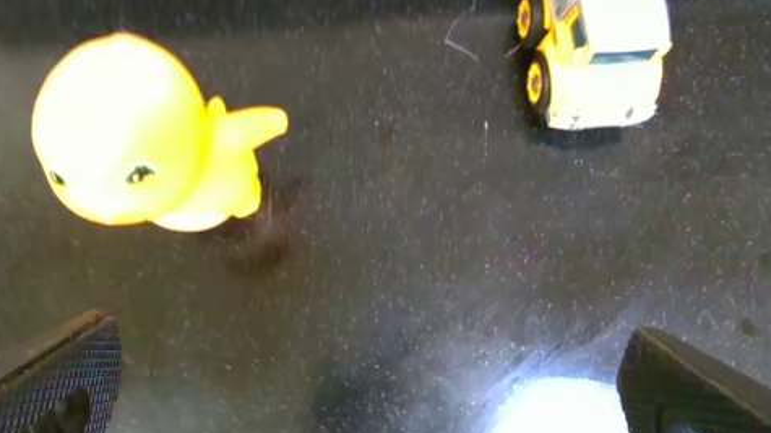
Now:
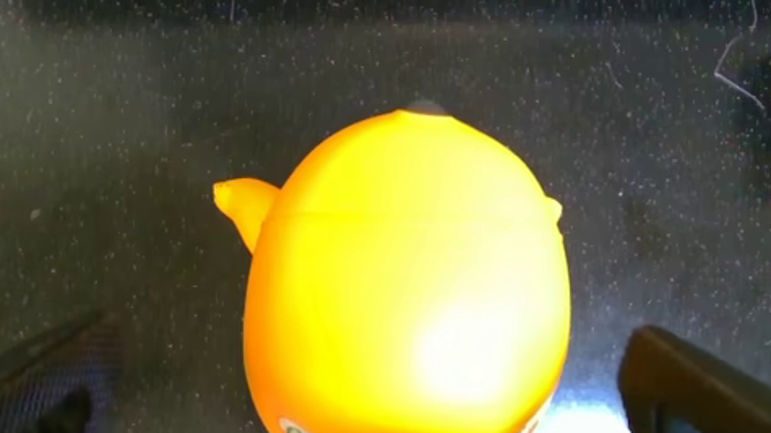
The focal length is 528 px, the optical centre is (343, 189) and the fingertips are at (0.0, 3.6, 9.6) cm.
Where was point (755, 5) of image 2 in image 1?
out of view
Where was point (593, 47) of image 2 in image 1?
[362, 30]
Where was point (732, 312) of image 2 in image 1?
[451, 195]
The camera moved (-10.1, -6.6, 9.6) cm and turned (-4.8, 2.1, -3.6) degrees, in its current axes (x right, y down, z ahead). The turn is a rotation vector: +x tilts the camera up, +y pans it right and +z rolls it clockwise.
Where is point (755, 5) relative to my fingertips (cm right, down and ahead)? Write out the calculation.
Match in image 1: out of view, so can't triangulate
Estimated depth ≈ 22.9 cm
Right of the camera ≈ 18.1 cm
Down from the camera ≈ -8.1 cm
Offset = (right, down, depth) - fingertips = (18.1, -8.1, 22.9) - (0.0, 3.6, 9.6) = (18.1, -11.7, 13.3) cm
Would the fingertips close on that exact spot? no
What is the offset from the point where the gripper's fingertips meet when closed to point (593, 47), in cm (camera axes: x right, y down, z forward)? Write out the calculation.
Match in image 1: (362, 30)
Lens distortion: small
With the camera's turn undone = (362, 30) rotated by (4.8, -2.1, 3.6) degrees = (355, -18)
Shift in x = 355 - 593 = -238 px
Pixels from centre = 355 - 343 = 12 px
Depth = (focal length · move right - pixels from centre · move ahead) / shift = (528 · (-10.1) - 12 · 9.6) / (-238) = (-5332.8 - 115.2) / (-238) = -5448 / (-238) = 22.9 cm
Right of the camera = (x - centre x) · depth / focal length = (593 - 343) · 22.9 / 528 = 10.8 cm
Down from the camera = (y - centre y) · depth / focal length = (47 - 189) · 22.9 / 528 = -6.2 cm
Offset = (right, down, depth) - fingertips = (10.8, -6.2, 22.9) - (0.0, 3.6, 9.6) = (10.8, -9.8, 13.3) cm
Would the fingertips close on that exact spot? no
